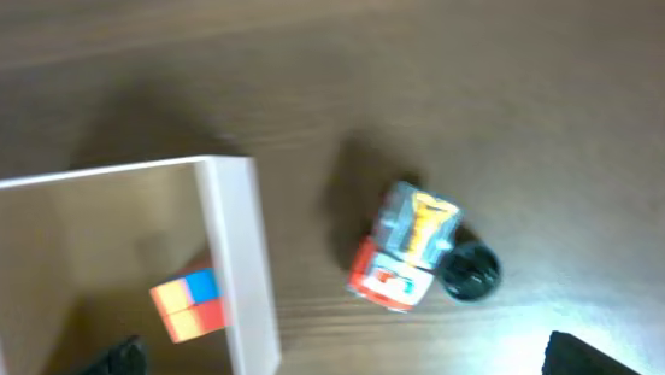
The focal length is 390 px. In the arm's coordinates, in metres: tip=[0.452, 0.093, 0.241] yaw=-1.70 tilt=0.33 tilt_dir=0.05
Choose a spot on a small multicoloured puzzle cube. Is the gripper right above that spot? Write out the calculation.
Small multicoloured puzzle cube: pixel (186, 298)
Going straight down, the gripper lands at: (354, 223)
Offset right in the picture ≈ -0.130 m
Offset up in the picture ≈ -0.054 m
Picture right, in the arm's axes = (cos(yaw), sin(yaw)) = (cos(-1.70), sin(-1.70)) = (-0.129, -0.992)
Picture up, in the arm's axes = (-sin(yaw), cos(yaw)) = (0.992, -0.129)
Move = offset right × picture right + offset up × picture up = -0.130 × (-0.129, -0.992) + (-0.054) × (0.992, -0.129) = (-0.037, 0.136) m
Target = tip + move = (0.452, 0.093) + (-0.037, 0.136) = (0.415, 0.229) m
Length of the move = √((-0.037)² + 0.136²) = 0.141 m
Lined up (within 0.02 m)? 0.141 ≥ 0.02, so no
